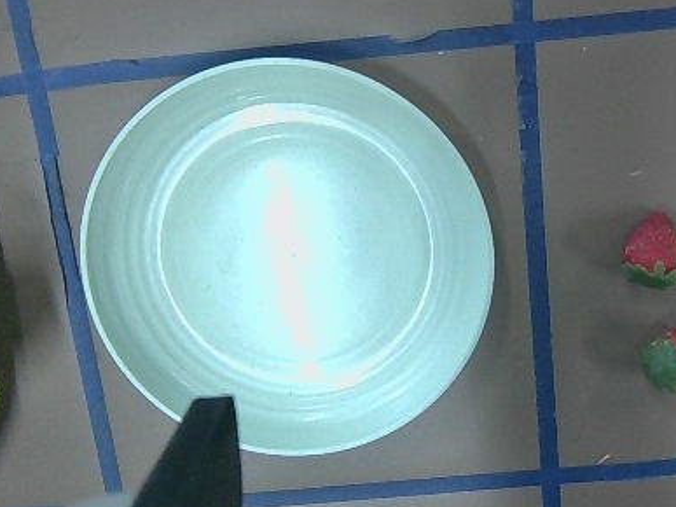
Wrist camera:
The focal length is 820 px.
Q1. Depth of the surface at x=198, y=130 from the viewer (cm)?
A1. 39.7 cm

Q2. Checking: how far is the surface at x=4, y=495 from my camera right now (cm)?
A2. 48.2 cm

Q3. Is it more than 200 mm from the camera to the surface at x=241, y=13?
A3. Yes

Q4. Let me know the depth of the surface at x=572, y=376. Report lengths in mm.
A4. 424 mm

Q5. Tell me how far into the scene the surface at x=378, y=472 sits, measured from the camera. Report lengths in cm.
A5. 45.2 cm

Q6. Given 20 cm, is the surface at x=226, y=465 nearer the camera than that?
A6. Yes

